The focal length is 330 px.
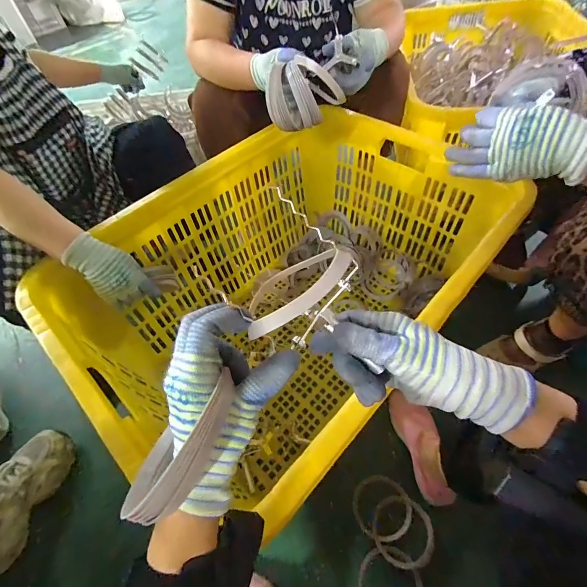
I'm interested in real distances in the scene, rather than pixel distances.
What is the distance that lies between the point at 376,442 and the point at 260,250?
1.986 feet

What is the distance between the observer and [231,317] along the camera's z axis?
24.9cm

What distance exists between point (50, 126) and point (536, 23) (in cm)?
168.2

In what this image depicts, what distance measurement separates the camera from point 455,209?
2.581 feet

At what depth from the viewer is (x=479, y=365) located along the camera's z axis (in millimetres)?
259

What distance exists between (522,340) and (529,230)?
1.012 ft

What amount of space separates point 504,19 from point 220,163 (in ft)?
4.294

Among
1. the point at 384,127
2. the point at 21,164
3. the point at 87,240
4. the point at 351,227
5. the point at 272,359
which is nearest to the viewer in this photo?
the point at 272,359

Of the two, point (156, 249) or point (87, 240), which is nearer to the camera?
point (87, 240)

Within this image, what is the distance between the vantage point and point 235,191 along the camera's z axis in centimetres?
82.4

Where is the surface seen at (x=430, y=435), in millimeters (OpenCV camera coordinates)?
(274, 284, 662)

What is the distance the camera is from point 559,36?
1.196m

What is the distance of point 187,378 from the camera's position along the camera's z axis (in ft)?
0.744

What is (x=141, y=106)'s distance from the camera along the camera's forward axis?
112.4 centimetres

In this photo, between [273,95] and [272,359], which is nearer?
[272,359]

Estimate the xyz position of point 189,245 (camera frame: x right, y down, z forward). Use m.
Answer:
(-0.251, -0.118, 0.804)

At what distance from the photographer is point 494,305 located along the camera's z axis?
0.998 metres

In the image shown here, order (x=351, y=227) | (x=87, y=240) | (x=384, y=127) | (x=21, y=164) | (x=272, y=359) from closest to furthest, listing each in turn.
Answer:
(x=272, y=359)
(x=87, y=240)
(x=21, y=164)
(x=384, y=127)
(x=351, y=227)

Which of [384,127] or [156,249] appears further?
[384,127]

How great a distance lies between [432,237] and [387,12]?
56.7 centimetres

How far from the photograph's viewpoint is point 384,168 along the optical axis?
33.77 inches

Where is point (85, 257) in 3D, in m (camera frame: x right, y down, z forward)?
(-0.367, -0.063, 0.583)

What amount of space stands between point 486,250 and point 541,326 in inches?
15.67
